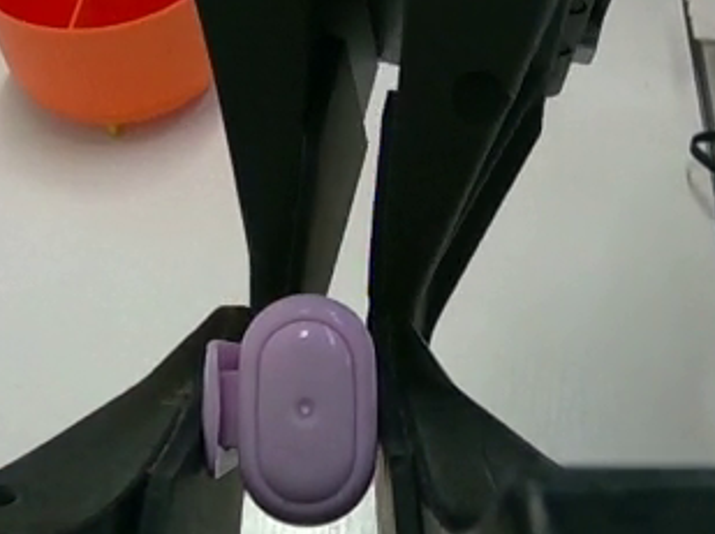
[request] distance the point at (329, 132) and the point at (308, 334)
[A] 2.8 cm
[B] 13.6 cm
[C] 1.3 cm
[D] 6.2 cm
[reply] D
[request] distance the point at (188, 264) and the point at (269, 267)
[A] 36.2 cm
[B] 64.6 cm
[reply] A
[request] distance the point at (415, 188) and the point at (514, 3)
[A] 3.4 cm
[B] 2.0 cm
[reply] A
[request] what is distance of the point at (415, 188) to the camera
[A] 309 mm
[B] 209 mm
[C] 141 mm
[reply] C
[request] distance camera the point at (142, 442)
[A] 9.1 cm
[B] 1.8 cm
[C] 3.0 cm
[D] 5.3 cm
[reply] A
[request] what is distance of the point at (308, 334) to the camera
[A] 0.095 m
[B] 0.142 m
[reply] A
